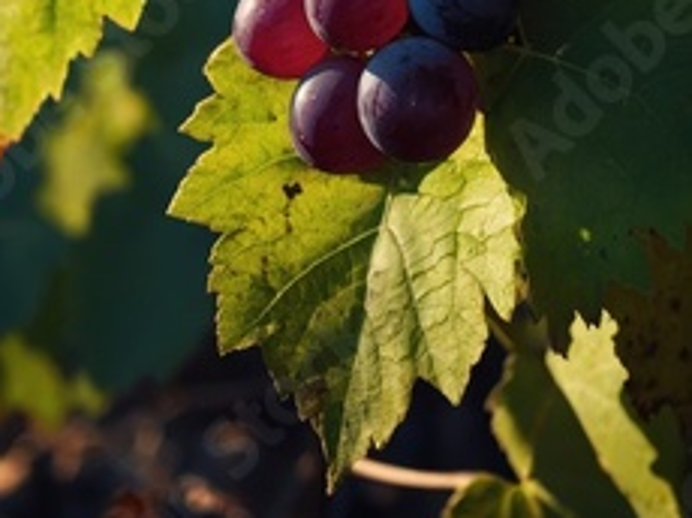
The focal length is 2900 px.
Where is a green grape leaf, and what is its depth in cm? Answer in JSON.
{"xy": [344, 263], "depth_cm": 52.1}
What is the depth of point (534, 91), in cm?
51.3
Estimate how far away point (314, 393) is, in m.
0.510
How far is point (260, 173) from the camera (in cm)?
53.1
